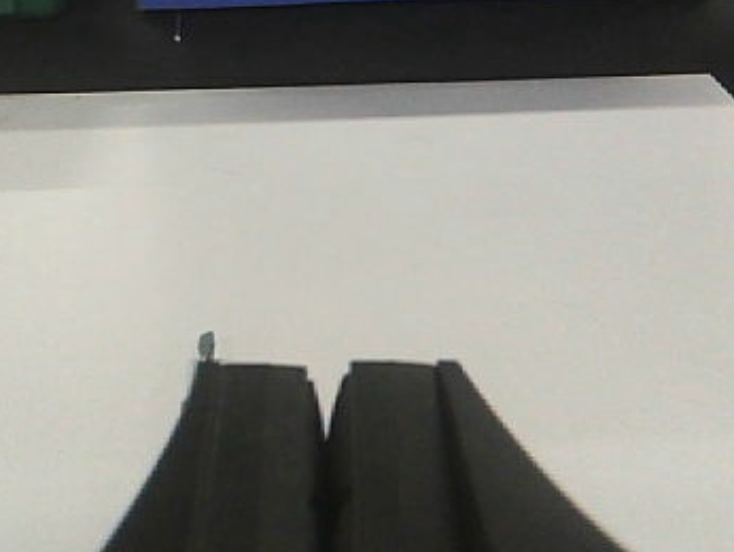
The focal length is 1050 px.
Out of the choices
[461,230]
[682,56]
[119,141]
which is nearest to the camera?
[461,230]

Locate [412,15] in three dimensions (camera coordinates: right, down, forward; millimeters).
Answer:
(34, -193, 764)

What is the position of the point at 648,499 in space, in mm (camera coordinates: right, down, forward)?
(102, 80, 398)

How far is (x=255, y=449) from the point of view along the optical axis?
3.83 inches

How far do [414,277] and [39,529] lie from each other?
21.8 centimetres

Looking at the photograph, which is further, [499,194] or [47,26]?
[47,26]

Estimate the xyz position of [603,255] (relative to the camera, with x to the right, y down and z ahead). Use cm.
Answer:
(12.0, -1.1, 54.2)

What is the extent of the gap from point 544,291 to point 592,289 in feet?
0.078

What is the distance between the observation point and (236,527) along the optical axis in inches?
3.41

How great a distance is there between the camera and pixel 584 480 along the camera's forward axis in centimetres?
40.7

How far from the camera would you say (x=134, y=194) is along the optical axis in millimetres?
603

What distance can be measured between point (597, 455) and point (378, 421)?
332mm

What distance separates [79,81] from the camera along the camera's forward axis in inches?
28.86

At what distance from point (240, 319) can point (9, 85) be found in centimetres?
34.2

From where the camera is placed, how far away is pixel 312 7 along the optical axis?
76.9 centimetres

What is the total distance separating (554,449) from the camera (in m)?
0.421

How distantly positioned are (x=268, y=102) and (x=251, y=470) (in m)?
0.635

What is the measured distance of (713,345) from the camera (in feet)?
1.565

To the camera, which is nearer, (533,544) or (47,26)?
(533,544)

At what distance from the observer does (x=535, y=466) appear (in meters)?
0.101

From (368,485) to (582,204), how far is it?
20.01 inches

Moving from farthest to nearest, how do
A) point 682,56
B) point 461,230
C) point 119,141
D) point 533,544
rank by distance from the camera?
point 682,56 > point 119,141 > point 461,230 > point 533,544

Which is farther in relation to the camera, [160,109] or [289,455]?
[160,109]
